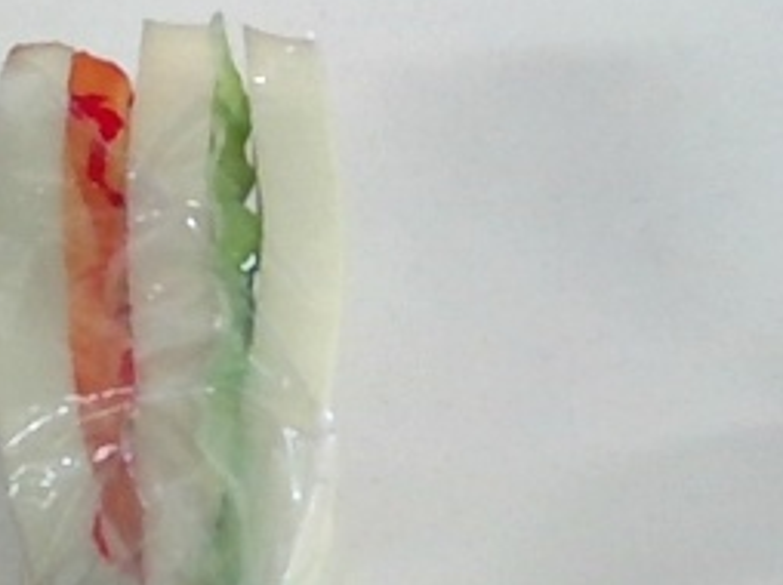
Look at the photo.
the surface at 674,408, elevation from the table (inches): 0.0
